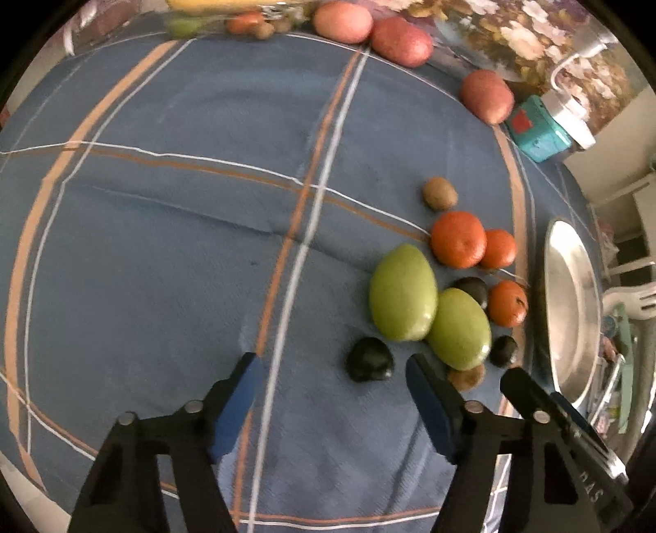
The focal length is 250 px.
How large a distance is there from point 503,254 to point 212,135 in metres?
0.225

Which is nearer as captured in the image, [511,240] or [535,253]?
[511,240]

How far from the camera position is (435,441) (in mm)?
73

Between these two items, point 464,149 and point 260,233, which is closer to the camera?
point 260,233

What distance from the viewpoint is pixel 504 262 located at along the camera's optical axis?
15.7 cm

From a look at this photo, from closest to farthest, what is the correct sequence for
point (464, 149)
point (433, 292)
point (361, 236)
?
point (433, 292) < point (361, 236) < point (464, 149)

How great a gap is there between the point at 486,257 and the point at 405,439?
140 mm

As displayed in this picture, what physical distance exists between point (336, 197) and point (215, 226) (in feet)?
0.246

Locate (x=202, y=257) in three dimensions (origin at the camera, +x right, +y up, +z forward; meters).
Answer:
(-0.070, 0.016, 0.124)

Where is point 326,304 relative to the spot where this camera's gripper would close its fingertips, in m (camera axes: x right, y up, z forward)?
(-0.002, 0.026, 0.007)

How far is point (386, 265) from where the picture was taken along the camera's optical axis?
128 millimetres

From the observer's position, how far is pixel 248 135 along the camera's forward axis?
0.143 m

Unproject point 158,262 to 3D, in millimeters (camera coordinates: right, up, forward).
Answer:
(-96, 14, 116)

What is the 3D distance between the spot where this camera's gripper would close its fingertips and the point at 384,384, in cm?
3.9

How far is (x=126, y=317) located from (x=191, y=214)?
7.0 cm

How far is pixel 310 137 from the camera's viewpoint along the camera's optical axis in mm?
155

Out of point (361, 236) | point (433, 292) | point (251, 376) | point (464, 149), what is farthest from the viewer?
point (464, 149)

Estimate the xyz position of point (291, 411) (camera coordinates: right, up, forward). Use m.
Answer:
(-0.021, -0.065, 0.121)

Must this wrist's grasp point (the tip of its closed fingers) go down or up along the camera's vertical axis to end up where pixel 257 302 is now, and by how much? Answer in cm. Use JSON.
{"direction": "up", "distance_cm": 2.7}

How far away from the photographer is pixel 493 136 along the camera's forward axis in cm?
22.9

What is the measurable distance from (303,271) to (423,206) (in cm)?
10.2

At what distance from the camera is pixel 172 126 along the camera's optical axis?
129 mm

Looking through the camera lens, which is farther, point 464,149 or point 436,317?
point 464,149

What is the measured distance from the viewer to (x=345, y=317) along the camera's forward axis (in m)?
0.139

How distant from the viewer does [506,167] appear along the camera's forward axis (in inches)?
8.51

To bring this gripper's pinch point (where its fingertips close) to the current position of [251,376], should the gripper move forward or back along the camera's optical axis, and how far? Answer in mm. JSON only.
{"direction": "back", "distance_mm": 31}

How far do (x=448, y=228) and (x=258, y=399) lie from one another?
150mm
